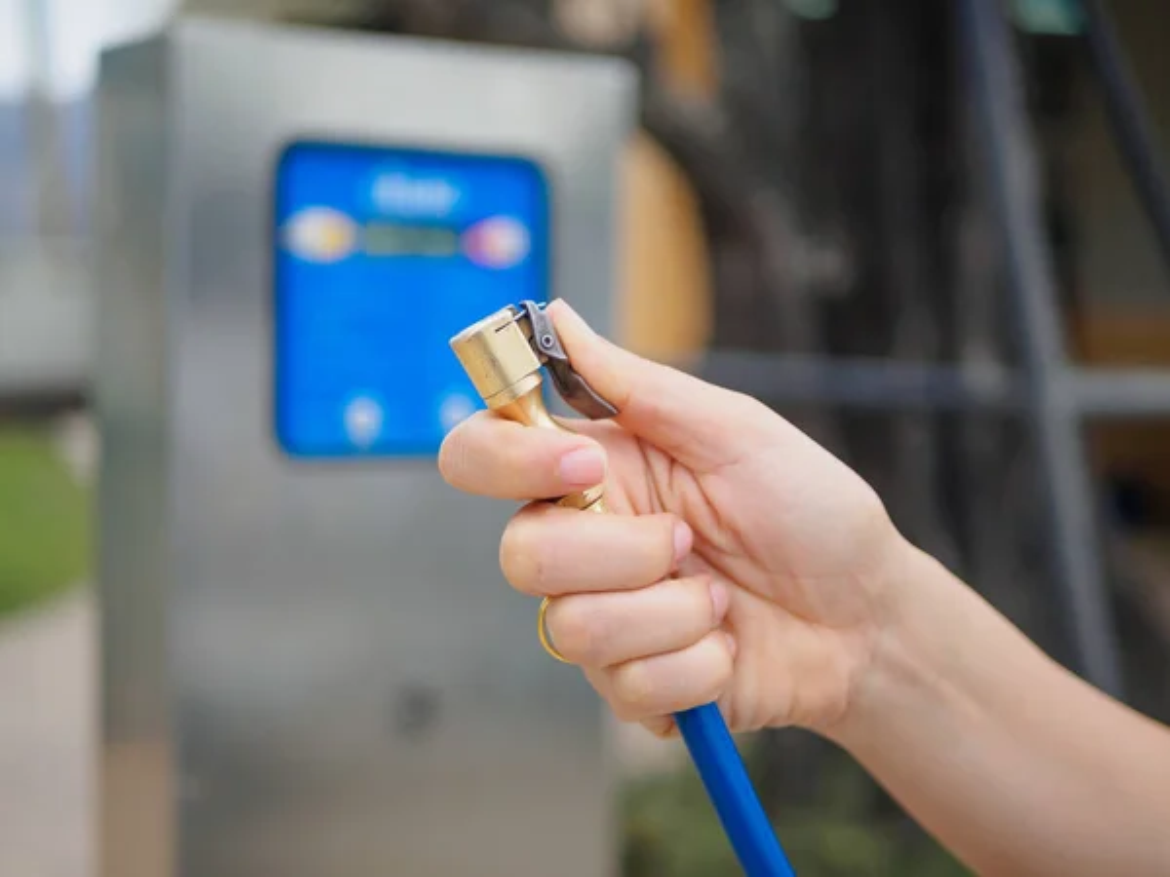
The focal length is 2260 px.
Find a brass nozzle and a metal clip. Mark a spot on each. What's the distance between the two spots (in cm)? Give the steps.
Brass nozzle: at (513, 381), depth ~ 47.4 cm
Metal clip: at (562, 367), depth ~ 49.5 cm
Difference across the image ~ 1.1 cm
Depth difference = 49.5 - 47.4 = 2.1 cm
Total distance = sqrt(difference across the image**2 + depth difference**2) = sqrt(1.1**2 + 2.1**2) = 2.4 cm
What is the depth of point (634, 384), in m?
0.519
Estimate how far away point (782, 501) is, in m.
0.553
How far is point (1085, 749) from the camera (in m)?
0.592
